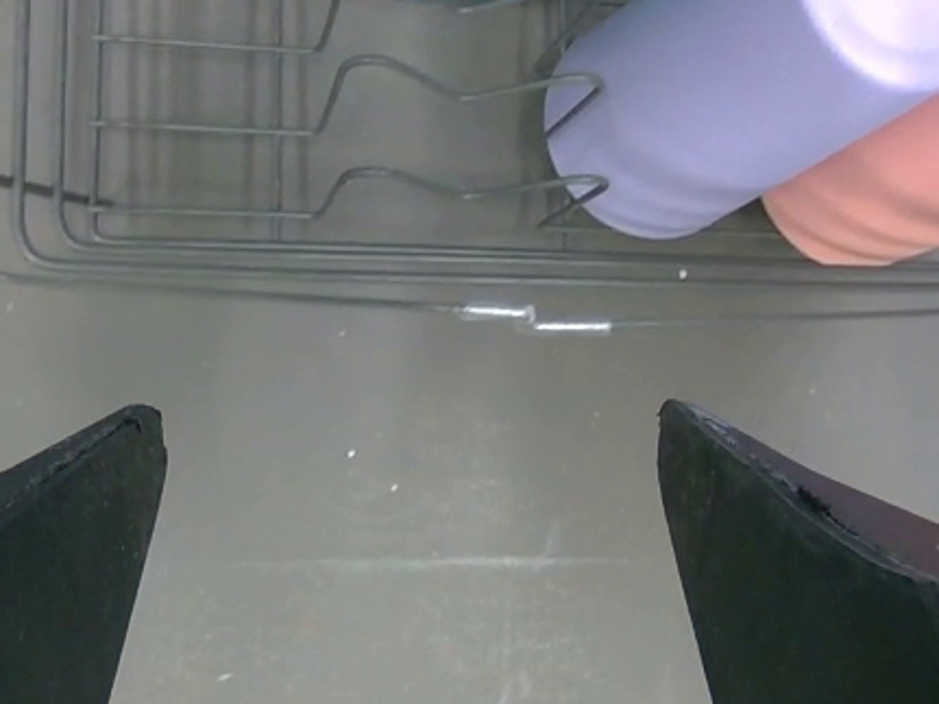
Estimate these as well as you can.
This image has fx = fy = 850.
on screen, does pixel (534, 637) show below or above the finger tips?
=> below
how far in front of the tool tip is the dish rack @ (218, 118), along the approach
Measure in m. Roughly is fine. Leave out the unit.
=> 0.18
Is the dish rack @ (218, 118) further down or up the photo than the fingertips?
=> up
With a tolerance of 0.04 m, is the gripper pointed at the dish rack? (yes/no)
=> no
